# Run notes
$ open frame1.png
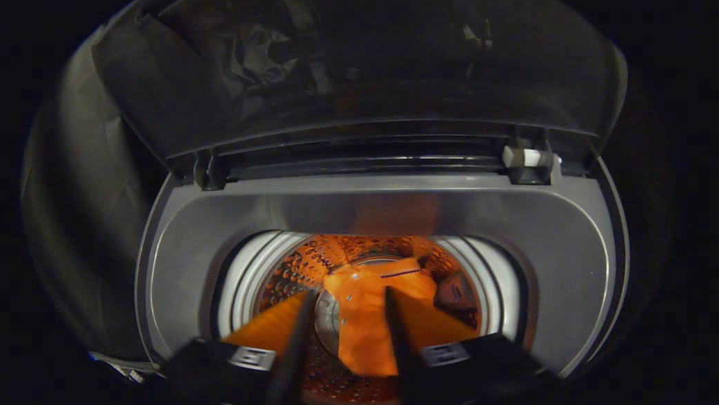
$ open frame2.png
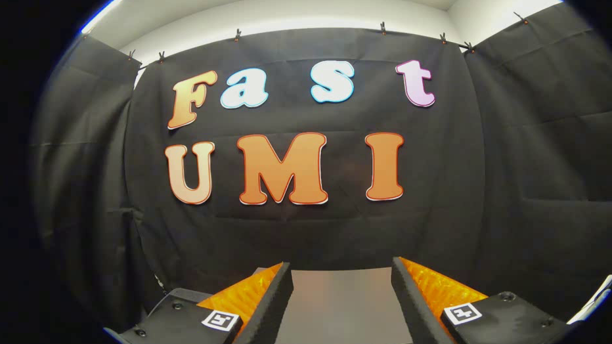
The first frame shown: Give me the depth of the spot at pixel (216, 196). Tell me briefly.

Roughly 15.1 cm from the viewpoint.

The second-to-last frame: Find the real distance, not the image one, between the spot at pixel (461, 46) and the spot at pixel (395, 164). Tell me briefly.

It comes to 8.5 cm.

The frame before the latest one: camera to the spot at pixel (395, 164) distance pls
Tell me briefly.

Estimated at 13.1 cm.

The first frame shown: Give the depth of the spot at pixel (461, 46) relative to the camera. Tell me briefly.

It's roughly 7.1 cm from the lens.

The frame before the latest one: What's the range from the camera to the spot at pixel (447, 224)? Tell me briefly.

Approximately 14.2 cm.

